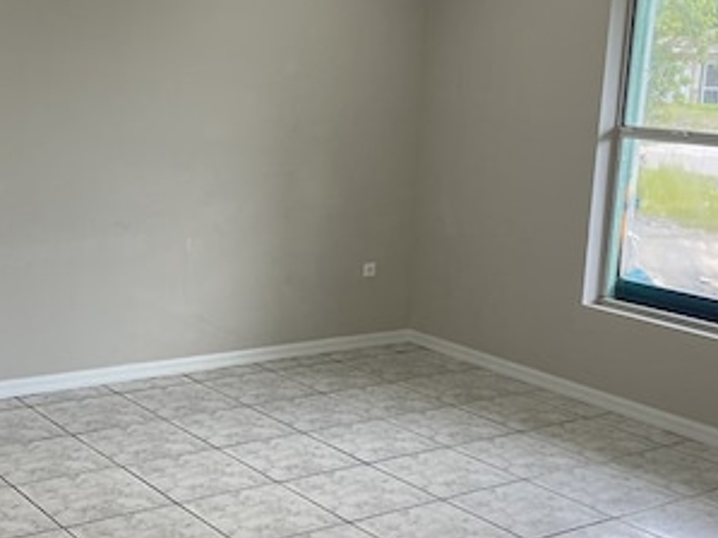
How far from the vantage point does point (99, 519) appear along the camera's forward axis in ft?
10.9

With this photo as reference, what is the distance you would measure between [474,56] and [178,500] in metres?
2.71

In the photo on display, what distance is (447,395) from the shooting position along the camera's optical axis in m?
4.85

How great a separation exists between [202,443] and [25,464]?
0.67m

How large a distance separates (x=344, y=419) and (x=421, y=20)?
2123 millimetres

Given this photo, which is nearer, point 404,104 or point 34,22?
point 34,22

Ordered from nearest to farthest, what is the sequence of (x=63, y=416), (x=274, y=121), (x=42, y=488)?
(x=42, y=488)
(x=63, y=416)
(x=274, y=121)

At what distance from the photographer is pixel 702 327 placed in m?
4.50

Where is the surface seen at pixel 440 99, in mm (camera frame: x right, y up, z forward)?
(395, 828, 5424)

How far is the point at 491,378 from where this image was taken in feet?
16.9

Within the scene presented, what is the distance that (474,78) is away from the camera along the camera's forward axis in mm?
5244

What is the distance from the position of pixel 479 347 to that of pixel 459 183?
801 mm

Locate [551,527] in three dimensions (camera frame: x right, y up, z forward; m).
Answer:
(0.60, -0.82, 3.49)

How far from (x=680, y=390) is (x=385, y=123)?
6.27 feet

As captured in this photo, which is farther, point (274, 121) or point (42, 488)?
point (274, 121)

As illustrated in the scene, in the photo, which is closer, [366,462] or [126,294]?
[366,462]

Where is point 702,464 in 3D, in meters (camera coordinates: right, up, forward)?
(1.28, -0.73, 4.17)

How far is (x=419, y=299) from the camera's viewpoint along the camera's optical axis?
5.68 meters

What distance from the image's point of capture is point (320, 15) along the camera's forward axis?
16.7 ft

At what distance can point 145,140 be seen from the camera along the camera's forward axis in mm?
4629

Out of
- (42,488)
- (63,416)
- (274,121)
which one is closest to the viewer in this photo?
(42,488)

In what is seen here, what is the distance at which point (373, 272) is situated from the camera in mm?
5544

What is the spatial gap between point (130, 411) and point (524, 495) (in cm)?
162
